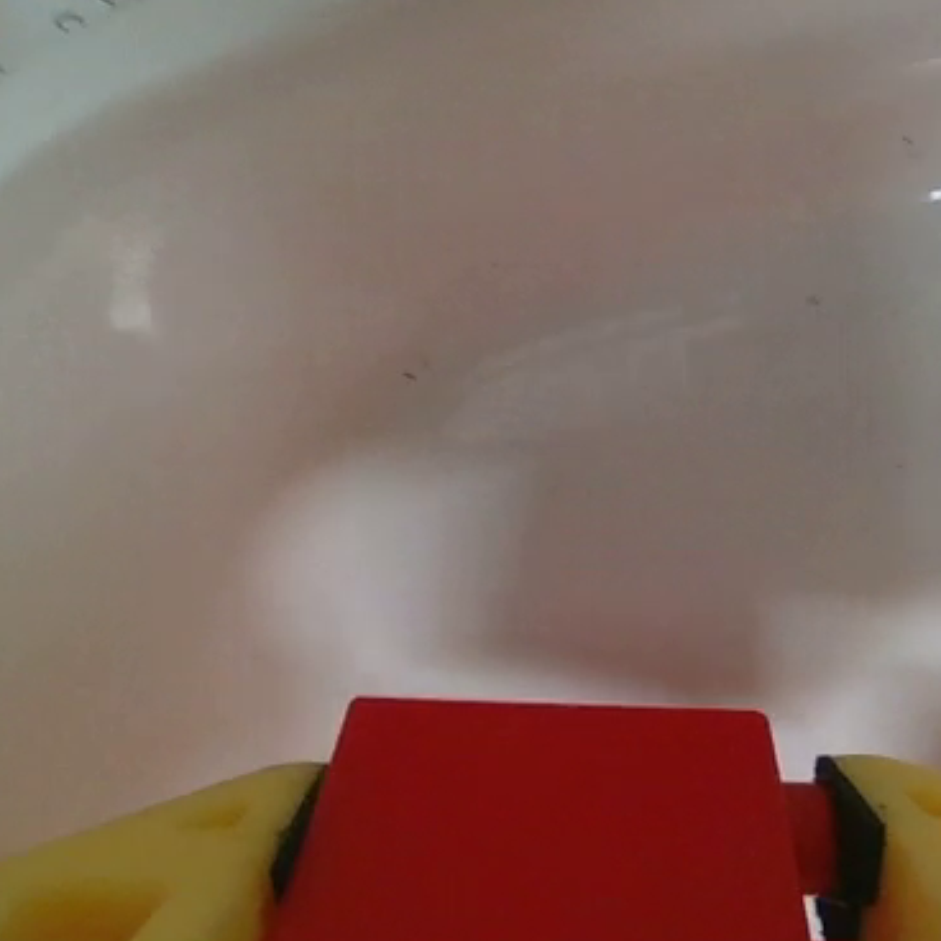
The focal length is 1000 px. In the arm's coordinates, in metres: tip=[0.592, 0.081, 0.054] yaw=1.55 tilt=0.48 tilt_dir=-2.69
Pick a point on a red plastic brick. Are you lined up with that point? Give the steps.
Red plastic brick: at (556, 901)
Going straight down, the gripper lands at: (580, 806)
Error right in the picture ≈ 0.003 m
Error up in the picture ≈ 0.003 m
Picture right, in the arm's axes = (cos(yaw), sin(yaw)) = (cos(1.55), sin(1.55)) = (0.021, 1.000)
Picture up, in the arm's axes = (-sin(yaw), cos(yaw)) = (-1.000, 0.021)
Move = error right × picture right + error up × picture up = 0.003 × (0.021, 1.000) + 0.003 × (-1.000, 0.021) = (-0.003, 0.003) m
Goal = tip + move = (0.592, 0.081) + (-0.003, 0.003) = (0.589, 0.084) m
Length of the move = √((-0.003)² + 0.003²) = 0.004 m
Lined up (within 0.02 m)? 0.004 < 0.02, so yes
